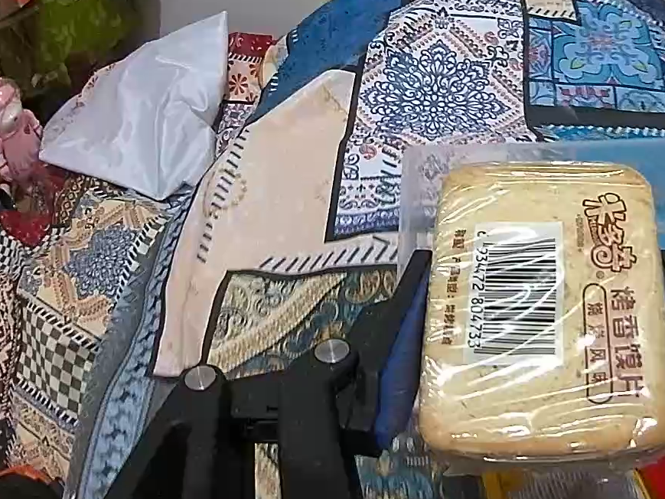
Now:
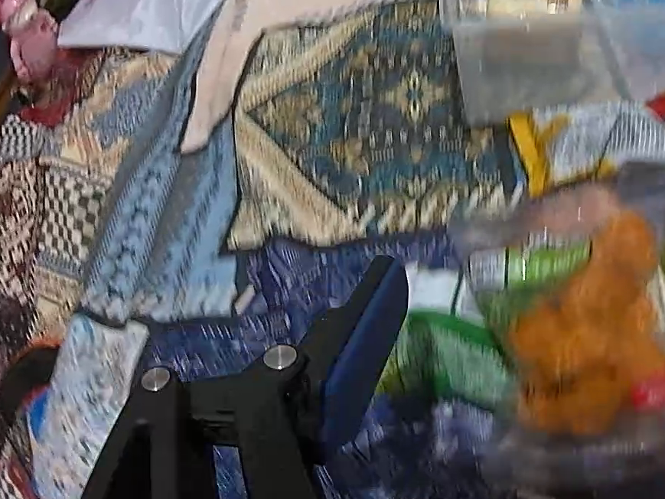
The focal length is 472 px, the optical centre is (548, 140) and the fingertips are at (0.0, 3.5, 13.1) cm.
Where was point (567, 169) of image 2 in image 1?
out of view
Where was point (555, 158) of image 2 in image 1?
out of view
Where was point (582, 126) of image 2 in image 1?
[544, 486]
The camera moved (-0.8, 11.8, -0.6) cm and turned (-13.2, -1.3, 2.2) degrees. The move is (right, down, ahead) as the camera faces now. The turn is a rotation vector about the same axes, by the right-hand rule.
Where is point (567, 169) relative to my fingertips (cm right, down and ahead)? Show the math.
Match in image 1: out of view, so can't triangulate
Estimated depth: about 19.9 cm
Right of the camera = (x - centre x) * depth / focal length = (567 - 548) * 19.9 / 472 = 0.8 cm
Down from the camera = (y - centre y) * depth / focal length = (169 - 140) * 19.9 / 472 = 1.2 cm
From the fingertips = (right, down, depth) - fingertips = (0.8, 1.2, 19.9) - (0.0, 3.5, 13.1) = (0.8, -2.3, 6.8) cm
Between the fingers? no
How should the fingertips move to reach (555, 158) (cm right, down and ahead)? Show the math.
Match in image 1: out of view, so can't triangulate
Estimated depth: about 20.1 cm
Right of the camera = (x - centre x) * depth / focal length = (555 - 548) * 20.1 / 472 = 0.3 cm
Down from the camera = (y - centre y) * depth / focal length = (158 - 140) * 20.1 / 472 = 0.8 cm
From the fingertips = (right, down, depth) - fingertips = (0.3, 0.8, 20.1) - (0.0, 3.5, 13.1) = (0.3, -2.7, 7.0) cm
Between the fingers? no
